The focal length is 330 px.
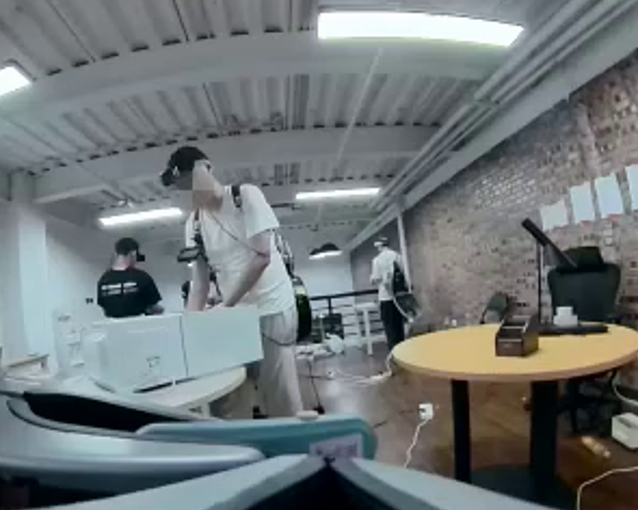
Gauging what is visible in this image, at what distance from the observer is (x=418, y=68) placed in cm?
244.0

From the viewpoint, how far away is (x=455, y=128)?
10.952 ft

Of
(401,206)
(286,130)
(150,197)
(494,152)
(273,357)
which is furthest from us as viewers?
(401,206)

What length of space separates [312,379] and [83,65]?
3.763m

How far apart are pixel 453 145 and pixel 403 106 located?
78.4 centimetres

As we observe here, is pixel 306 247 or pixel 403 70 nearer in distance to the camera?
pixel 403 70

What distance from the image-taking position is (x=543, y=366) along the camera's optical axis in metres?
0.776

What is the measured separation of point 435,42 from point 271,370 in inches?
106.92

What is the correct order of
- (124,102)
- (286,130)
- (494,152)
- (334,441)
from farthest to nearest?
1. (286,130)
2. (494,152)
3. (124,102)
4. (334,441)

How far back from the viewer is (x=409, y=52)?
2.351 m

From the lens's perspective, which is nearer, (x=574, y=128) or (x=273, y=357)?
(x=273, y=357)

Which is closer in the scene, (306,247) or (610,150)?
(610,150)

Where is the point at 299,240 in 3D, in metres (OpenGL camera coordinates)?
(-0.357, 0.263, -5.989)

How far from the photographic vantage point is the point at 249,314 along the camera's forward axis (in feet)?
4.561

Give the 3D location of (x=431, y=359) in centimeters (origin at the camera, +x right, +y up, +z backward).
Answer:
(40.4, -37.1, -108.9)

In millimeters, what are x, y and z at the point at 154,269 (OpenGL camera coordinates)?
(-2844, -200, -5338)

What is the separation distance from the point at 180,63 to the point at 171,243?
3774mm

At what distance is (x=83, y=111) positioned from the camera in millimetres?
2732

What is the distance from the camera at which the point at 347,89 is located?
318.9 centimetres

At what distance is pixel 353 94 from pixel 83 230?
14.848ft

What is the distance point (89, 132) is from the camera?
310.1 cm

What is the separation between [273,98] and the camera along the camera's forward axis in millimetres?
3208

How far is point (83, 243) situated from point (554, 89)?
6326 mm
